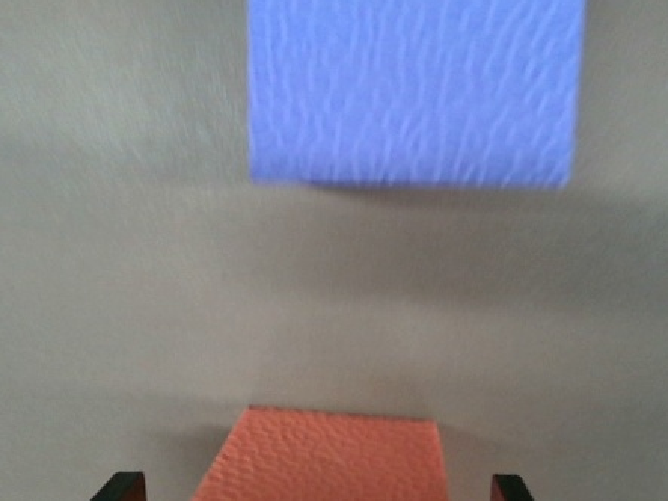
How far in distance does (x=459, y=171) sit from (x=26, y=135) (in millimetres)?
130

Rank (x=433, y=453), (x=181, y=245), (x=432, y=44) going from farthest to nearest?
(x=181, y=245)
(x=433, y=453)
(x=432, y=44)

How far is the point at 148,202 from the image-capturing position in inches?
6.79

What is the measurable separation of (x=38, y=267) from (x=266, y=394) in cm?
7.8

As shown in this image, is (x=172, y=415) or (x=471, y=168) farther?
(x=172, y=415)

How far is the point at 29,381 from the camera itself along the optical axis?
0.597 ft

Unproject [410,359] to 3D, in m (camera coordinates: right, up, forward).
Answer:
(0.023, -0.033, 0.173)

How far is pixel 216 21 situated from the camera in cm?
16.5

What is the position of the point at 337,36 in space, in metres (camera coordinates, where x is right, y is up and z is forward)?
(0.001, 0.039, 0.108)

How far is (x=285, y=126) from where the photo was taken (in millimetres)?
111

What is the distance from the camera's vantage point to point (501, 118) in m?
0.11

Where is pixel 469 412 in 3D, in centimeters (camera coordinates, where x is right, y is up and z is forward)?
(4.1, -4.9, 17.3)

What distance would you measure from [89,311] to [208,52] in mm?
84

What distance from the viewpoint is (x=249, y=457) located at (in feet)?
0.47

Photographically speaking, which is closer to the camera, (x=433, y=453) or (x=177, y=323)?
(x=433, y=453)

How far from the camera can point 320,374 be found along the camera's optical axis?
0.17m

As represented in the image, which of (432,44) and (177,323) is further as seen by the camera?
(177,323)

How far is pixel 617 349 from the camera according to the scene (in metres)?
0.17

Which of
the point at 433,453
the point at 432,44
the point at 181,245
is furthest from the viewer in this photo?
the point at 181,245

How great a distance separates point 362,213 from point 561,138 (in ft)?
0.23

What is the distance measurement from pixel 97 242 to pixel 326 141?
0.313ft

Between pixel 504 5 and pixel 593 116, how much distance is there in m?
0.07

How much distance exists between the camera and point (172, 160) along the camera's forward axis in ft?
0.56
